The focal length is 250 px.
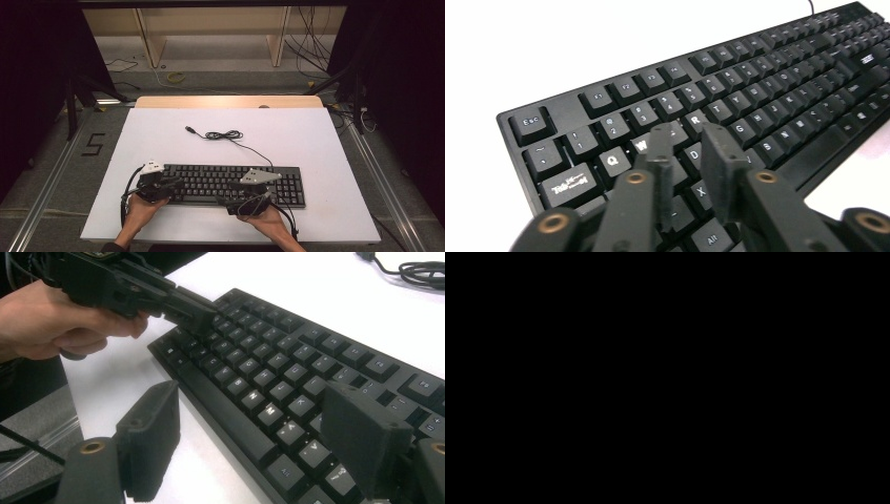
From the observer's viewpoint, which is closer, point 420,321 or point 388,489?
point 388,489

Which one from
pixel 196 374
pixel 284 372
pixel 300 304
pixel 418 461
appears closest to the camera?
pixel 418 461

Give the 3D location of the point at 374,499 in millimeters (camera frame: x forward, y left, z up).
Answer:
(70, -45, -35)

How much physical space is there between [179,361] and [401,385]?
17.7cm

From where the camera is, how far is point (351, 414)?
79 millimetres

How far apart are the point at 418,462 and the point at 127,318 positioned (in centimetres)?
21.8

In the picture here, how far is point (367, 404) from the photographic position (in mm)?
77

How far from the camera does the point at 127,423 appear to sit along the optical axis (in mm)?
70

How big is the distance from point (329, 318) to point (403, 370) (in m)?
0.10

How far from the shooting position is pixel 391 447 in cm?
6.5

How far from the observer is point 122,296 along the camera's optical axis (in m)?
0.19

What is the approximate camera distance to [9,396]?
1140mm

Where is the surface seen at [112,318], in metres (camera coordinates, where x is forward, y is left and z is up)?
(0.212, 0.094, 0.051)

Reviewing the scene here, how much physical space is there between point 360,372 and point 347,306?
0.360ft

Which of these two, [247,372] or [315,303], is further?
[315,303]

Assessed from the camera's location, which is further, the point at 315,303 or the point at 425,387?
the point at 315,303

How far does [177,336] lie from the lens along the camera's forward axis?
0.866 feet

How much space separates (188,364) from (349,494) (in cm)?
16.1

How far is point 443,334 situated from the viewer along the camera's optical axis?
0.639 ft

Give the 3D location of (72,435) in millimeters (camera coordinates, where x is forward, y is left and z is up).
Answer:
(1137, 686, -263)

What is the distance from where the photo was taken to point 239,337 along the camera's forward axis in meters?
0.23

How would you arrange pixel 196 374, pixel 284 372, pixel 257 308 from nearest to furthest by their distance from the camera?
1. pixel 284 372
2. pixel 196 374
3. pixel 257 308

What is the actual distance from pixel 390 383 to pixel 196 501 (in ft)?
0.49
